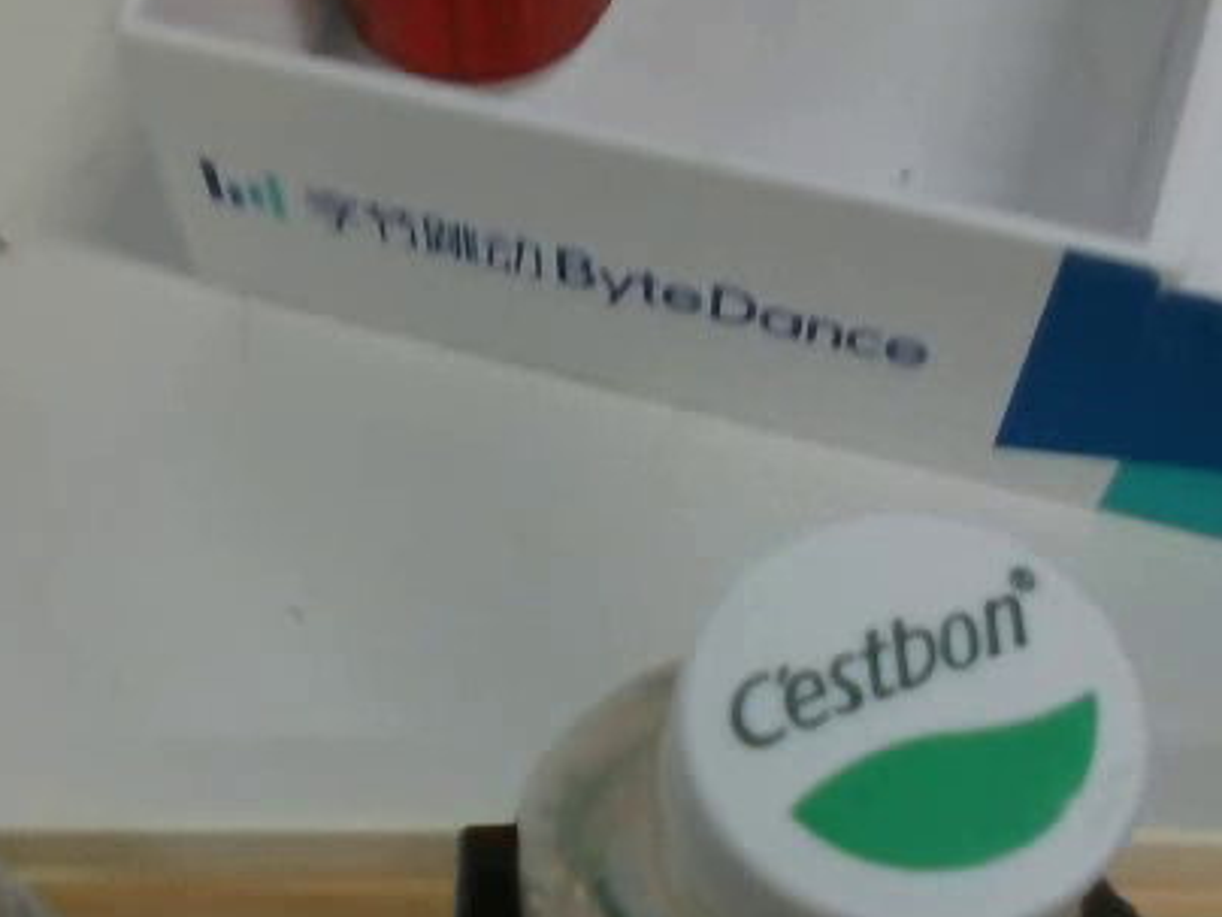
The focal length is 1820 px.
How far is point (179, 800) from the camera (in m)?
0.355
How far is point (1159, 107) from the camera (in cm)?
37.7
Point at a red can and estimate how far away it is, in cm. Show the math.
Position in the image: (464, 28)
Opposite edges: (358, 28), (591, 28)
Apparent span = 591 - 358 = 233 px
Real span ≈ 5.2 cm
Distance = focal length · real span / apparent span = 1820 · 5.2 / 233 = 40.6 cm
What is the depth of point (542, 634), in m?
0.366
